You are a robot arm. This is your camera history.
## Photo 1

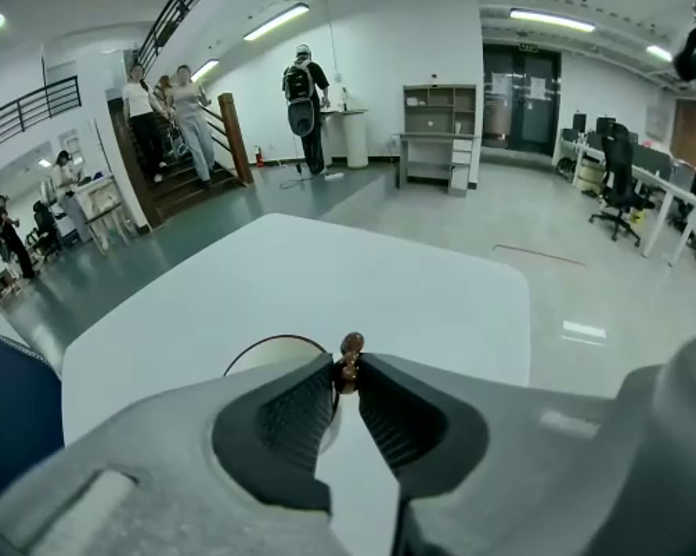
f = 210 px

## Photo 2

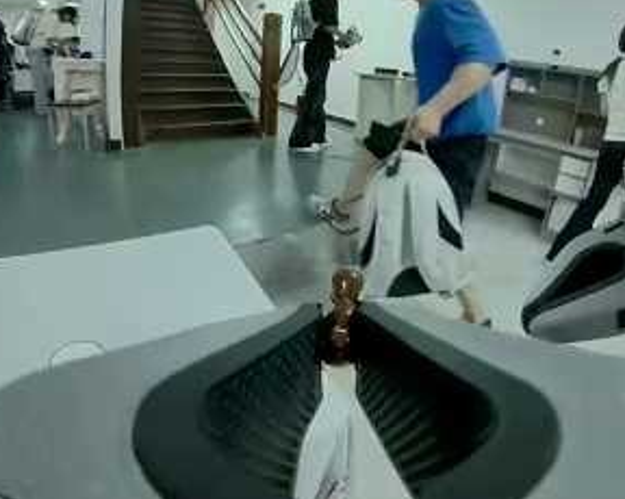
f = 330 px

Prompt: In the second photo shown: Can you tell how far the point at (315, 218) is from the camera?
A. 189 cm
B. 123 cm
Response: A

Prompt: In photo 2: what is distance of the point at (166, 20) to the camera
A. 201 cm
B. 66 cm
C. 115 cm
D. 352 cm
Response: D

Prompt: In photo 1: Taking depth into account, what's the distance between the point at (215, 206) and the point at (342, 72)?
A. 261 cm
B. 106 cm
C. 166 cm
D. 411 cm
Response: A

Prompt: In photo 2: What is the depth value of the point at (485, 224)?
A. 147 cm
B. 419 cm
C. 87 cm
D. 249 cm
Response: D

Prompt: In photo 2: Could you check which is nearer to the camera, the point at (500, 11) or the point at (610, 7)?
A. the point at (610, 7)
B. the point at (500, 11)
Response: A

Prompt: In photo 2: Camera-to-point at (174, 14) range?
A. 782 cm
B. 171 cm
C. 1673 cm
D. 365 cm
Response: D

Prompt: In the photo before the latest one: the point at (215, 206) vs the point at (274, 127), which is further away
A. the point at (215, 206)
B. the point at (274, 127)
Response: B

